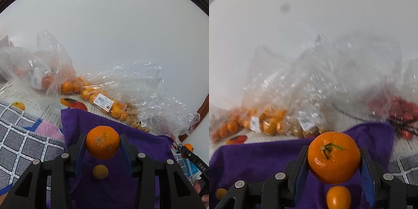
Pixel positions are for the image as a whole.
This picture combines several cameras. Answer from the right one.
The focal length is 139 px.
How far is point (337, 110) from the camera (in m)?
0.270
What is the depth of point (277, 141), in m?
0.242
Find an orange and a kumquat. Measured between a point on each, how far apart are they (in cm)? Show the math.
Orange: pixel (333, 157), depth ≈ 9.2 cm
Kumquat: pixel (338, 200), depth ≈ 14.2 cm
Offset in the image plane ≈ 7.3 cm
Depth offset = 14.2 - 9.2 = 5.0 cm
Straight-line distance = √(offset in the image plane² + depth offset²) = √(7.3² + 5.0²) = 8.8 cm
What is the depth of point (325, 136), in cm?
10.5
